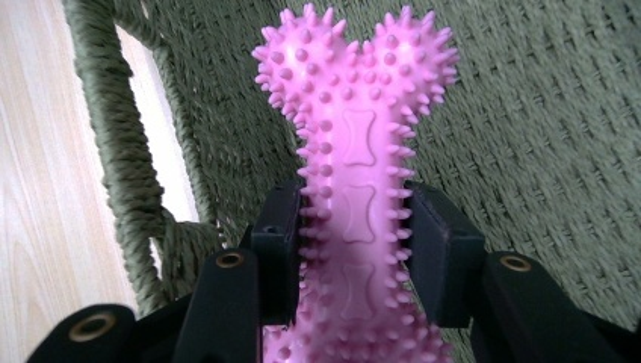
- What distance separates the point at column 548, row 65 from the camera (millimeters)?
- approx. 184 millimetres
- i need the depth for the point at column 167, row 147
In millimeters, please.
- approx. 221 millimetres
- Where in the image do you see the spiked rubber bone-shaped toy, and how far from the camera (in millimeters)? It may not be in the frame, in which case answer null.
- column 356, row 188, 76 millimetres
